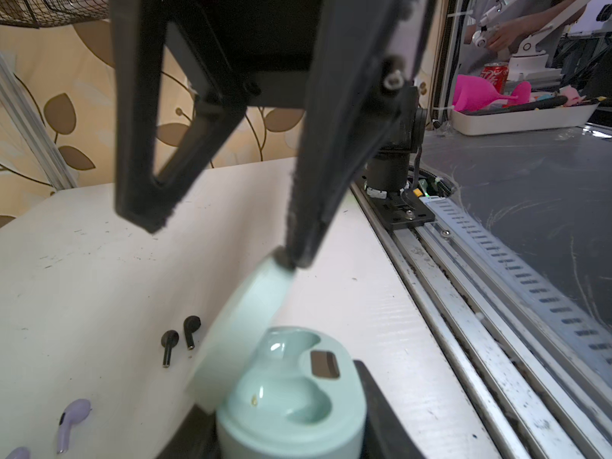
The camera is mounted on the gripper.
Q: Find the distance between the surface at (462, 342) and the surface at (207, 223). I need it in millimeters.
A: 375
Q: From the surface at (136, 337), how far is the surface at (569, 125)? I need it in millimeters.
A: 899
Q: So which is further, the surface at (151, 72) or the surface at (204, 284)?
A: surface at (204, 284)
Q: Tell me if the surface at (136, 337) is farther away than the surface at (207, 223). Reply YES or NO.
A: NO.
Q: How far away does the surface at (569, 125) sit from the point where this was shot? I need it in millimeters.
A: 605
